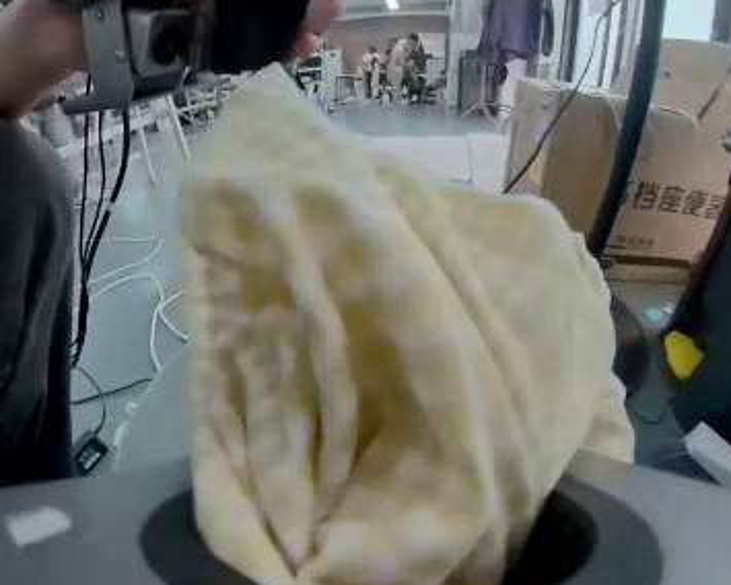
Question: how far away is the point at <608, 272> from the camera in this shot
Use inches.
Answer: 28.3 inches.

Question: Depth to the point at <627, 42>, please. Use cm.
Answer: 104.1 centimeters.

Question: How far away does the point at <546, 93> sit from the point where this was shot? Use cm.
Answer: 56.0 centimeters.

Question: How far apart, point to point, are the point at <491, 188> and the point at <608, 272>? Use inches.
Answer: 26.5 inches.

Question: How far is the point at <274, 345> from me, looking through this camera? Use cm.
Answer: 7.2 centimeters.

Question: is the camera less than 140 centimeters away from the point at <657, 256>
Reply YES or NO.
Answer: YES.

